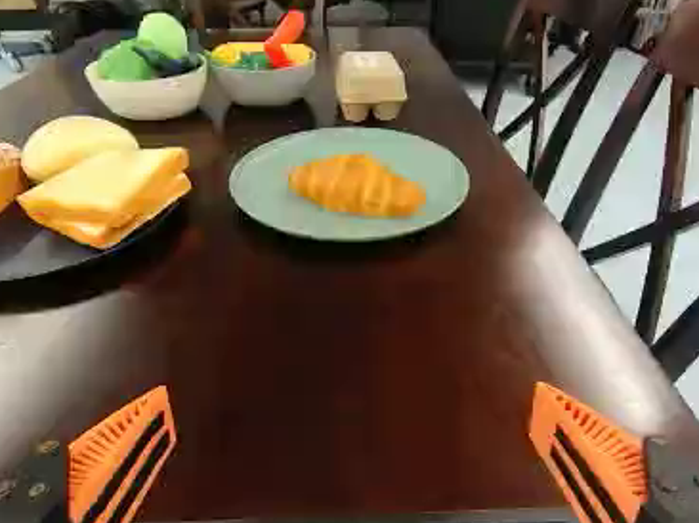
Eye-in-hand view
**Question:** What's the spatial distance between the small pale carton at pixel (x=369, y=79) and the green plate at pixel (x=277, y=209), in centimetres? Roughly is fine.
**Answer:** 28 centimetres

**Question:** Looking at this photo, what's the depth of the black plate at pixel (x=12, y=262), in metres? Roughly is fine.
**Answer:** 0.39 metres

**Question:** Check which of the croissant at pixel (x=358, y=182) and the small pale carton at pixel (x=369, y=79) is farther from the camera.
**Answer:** the small pale carton

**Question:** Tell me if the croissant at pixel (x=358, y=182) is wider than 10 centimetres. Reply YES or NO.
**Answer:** NO

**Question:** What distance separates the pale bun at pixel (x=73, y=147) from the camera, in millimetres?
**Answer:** 462 millimetres

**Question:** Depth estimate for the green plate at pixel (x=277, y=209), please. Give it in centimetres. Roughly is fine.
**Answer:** 45 centimetres

